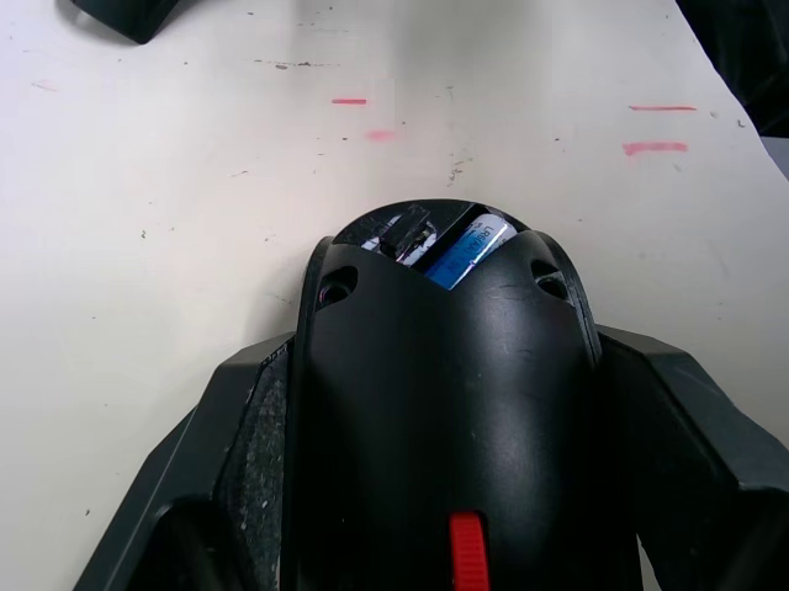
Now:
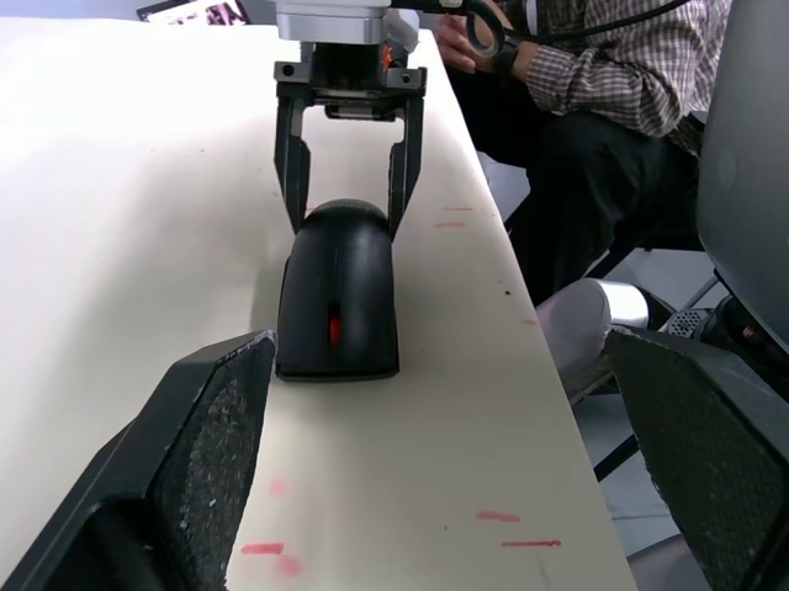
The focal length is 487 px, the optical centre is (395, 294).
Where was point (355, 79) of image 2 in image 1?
out of view
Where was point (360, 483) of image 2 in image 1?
out of view
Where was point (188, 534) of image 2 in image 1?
on the gripper
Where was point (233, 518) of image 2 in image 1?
on the gripper
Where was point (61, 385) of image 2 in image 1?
out of view
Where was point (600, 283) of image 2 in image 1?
out of view
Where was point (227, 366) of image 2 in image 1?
on the gripper
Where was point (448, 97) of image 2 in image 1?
out of view
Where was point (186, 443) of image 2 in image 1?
on the gripper
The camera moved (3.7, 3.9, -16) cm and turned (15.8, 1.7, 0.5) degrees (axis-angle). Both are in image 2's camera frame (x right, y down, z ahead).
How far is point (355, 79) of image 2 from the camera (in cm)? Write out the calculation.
In image 1: out of view, so can't triangulate
Estimated depth ≈ 23.2 cm
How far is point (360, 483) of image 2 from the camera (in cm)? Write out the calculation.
In image 1: out of view, so can't triangulate
Estimated depth ≈ 19.4 cm
